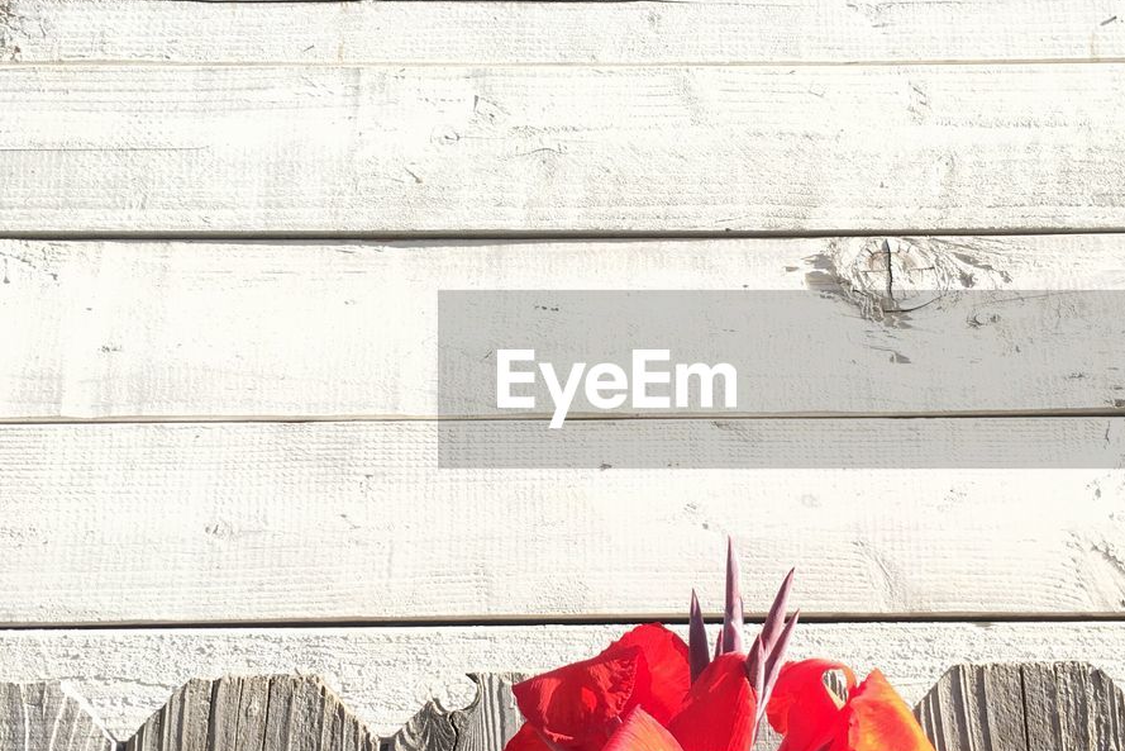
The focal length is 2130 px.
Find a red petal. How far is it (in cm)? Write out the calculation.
Location: (608, 689)
Opposite edges: (527, 721), (685, 656)
Size in pixels = √((685 - 527)² + (721 - 656)²) = 171 px
Actual size ≈ 8.1 cm
Distance from the camera = focal length × actual size / size in pixels = 2130 × 8.1 / 171 = 100.9 cm
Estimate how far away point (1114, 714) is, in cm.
125.1
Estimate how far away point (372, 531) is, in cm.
138.5
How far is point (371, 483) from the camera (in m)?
1.40
